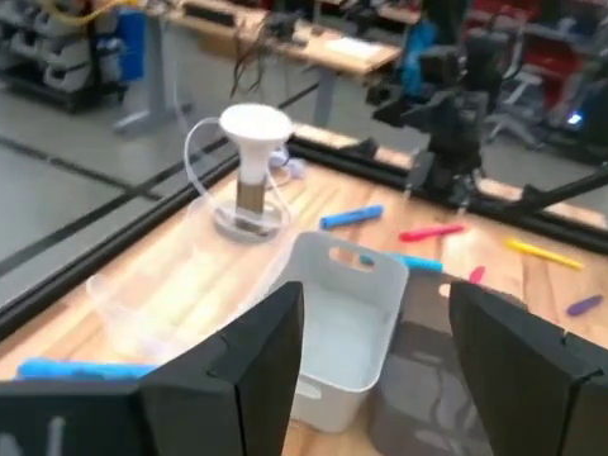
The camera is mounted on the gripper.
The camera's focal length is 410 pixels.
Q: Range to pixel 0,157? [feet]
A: 8.0 feet
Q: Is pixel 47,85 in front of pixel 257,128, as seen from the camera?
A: no
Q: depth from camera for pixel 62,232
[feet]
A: 6.5 feet
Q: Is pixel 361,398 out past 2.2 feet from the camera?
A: no
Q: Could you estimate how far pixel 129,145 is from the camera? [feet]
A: 9.0 feet
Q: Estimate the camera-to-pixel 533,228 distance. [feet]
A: 2.4 feet
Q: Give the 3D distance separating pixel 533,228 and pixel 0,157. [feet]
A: 9.0 feet
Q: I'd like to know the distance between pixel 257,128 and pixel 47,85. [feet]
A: 10.2 feet
